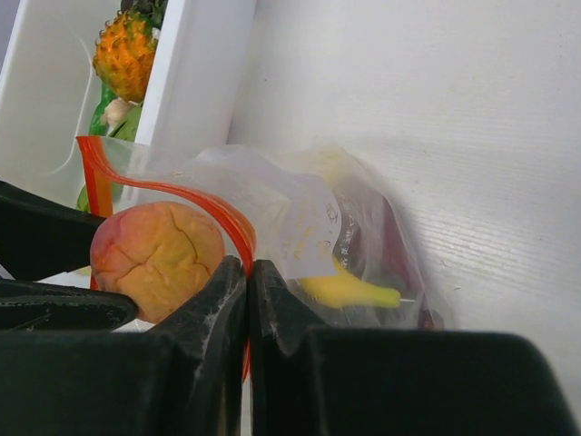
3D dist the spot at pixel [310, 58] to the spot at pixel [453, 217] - 9 inches
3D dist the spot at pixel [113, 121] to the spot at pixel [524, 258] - 20 inches
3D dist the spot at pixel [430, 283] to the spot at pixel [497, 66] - 8 inches
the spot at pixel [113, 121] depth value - 20 inches
